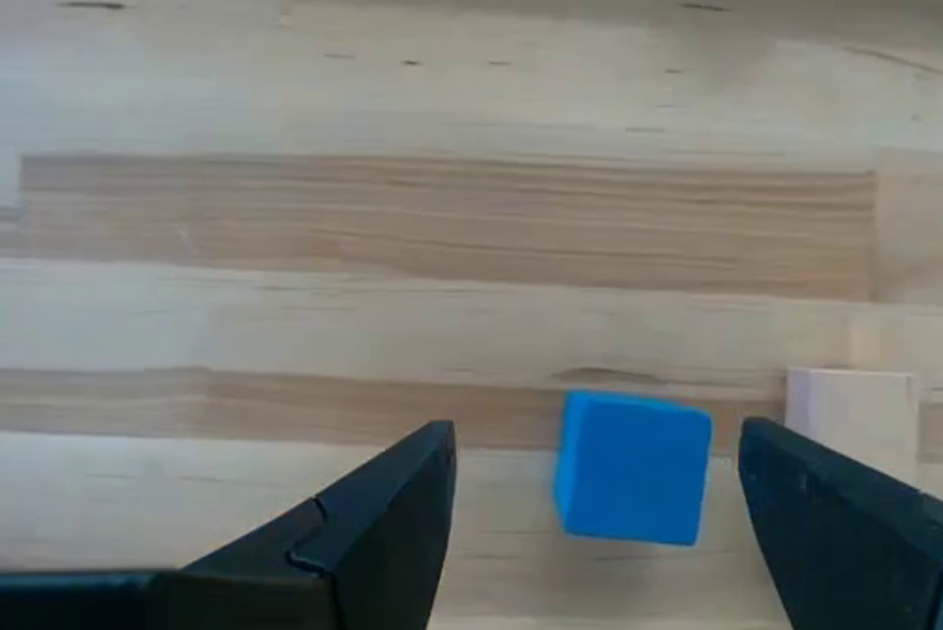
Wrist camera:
1. If a cursor moved straight across the picture from left to right, would it pass the tan cube located at [850, 412] before the blue cube located at [633, 467]?
1. no
2. yes
1
2. If a text caption were centered exactly between the tan cube located at [850, 412] and the blue cube located at [633, 467], on which side of the caption would the tan cube located at [850, 412] be: right or left?
1. right
2. left
1
